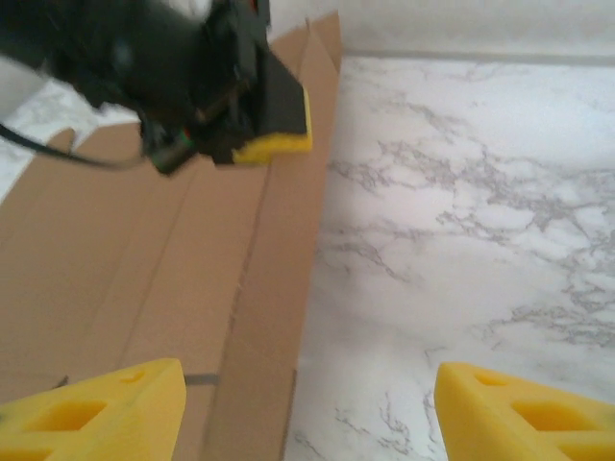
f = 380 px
Query: how far r the fingers from the cardboard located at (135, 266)
Result: It measures 0.272 m.
